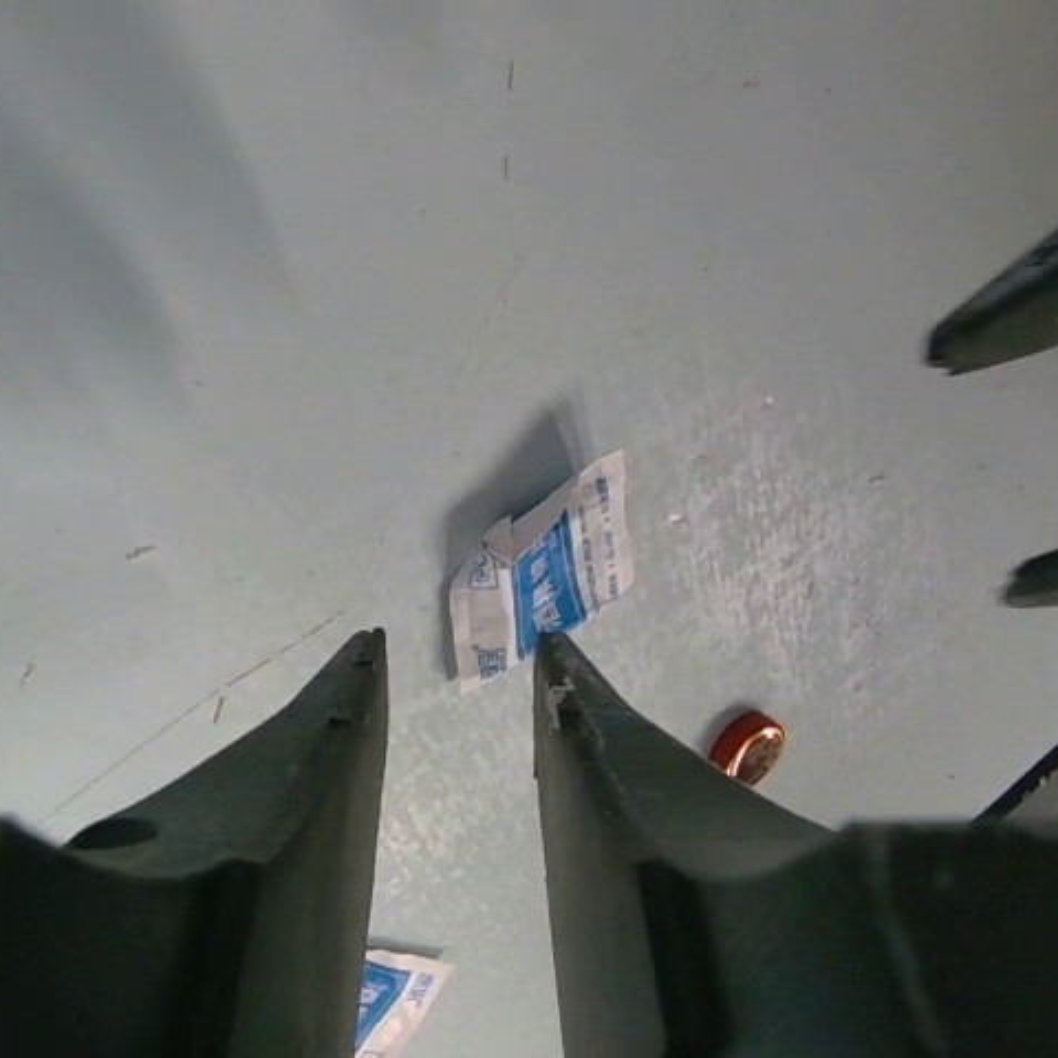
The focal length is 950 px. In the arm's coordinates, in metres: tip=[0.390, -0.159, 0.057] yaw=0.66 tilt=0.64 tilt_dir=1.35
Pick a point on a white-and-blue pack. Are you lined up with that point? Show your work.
White-and-blue pack: pixel (547, 571)
Where the gripper would land if lowered straight down: (343, 537)
Error right in the picture ≈ 0.046 m
Error up in the picture ≈ -0.019 m
Picture right, in the arm's axes = (cos(yaw), sin(yaw)) = (cos(0.66), sin(0.66)) = (0.790, 0.613)
Picture up, in the arm's axes = (-sin(yaw), cos(yaw)) = (-0.613, 0.790)
Move = error right · picture right + error up · picture up = 0.046 · (0.790, 0.613) + (-0.019) · (-0.613, 0.790) = (0.048, 0.013) m
New position = tip + move = (0.390, -0.159) + (0.048, 0.013) = (0.438, -0.146) m
Distance to move = √(0.048² + 0.013²) = 0.050 m
Lined up (within 0.02 m)? 0.050 ≥ 0.02, so no
